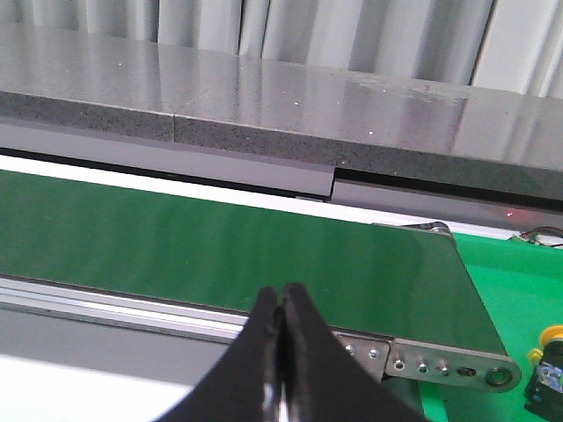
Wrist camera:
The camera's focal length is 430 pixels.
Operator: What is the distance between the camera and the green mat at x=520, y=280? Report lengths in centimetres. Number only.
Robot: 47.7
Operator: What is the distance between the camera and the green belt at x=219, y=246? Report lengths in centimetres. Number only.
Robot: 34.8
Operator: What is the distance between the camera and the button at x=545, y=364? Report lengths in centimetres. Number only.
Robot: 33.0
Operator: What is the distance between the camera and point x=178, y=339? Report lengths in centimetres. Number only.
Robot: 33.9
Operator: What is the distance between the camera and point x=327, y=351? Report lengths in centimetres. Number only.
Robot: 8.0
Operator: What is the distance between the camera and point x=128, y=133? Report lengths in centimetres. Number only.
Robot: 58.2
